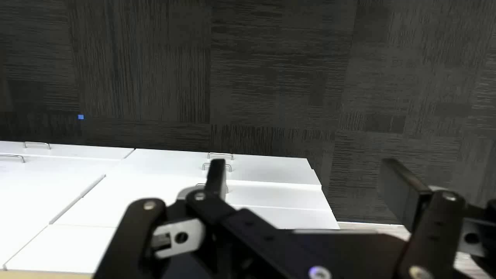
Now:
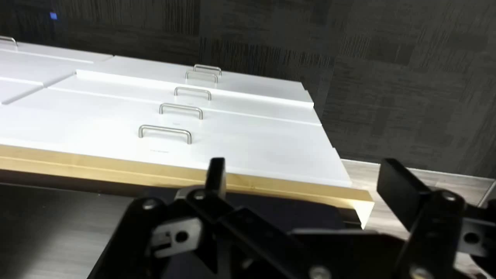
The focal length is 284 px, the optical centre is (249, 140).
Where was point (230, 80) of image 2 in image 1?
[242, 166]
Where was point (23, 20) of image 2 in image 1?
[54, 122]
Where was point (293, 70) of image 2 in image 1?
[297, 146]
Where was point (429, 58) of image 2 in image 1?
[421, 125]
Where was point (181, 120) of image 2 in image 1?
hidden
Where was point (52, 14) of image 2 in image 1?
[79, 115]
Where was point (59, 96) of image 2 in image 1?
[95, 207]
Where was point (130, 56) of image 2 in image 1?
[148, 145]
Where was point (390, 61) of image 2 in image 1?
[385, 131]
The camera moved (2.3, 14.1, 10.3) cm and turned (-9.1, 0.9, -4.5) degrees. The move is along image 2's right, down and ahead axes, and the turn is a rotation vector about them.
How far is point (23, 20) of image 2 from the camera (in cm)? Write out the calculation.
In image 1: (54, 122)
Lens distortion: small
With the camera's turn undone = (54, 122) rotated by (9.1, -0.9, 4.5) degrees = (46, 59)
Disparity in y = 59 - 20 = 39 px
Pixels from centre = 59 - 140 = -81 px
Depth = (focal length * move down - pixels from centre * move ahead) / disparity = (284 * 14.1 - (-81) * 10.3) / 39 = (4004.4 - (-834.3)) / 39 = 4838.7 / 39 = 124.1 cm
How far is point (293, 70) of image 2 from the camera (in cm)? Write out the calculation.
In image 1: (297, 146)
Lens distortion: small
With the camera's turn undone = (297, 146) rotated by (9.1, -0.9, 4.5) degrees = (294, 104)
Disparity in y = 104 - 70 = 34 px
Pixels from centre = 104 - 140 = -36 px
Depth = (focal length * move down - pixels from centre * move ahead) / disparity = (284 * 14.1 - (-36) * 10.3) / 34 = (4004.4 - (-370.8)) / 34 = 4375.2 / 34 = 128.7 cm
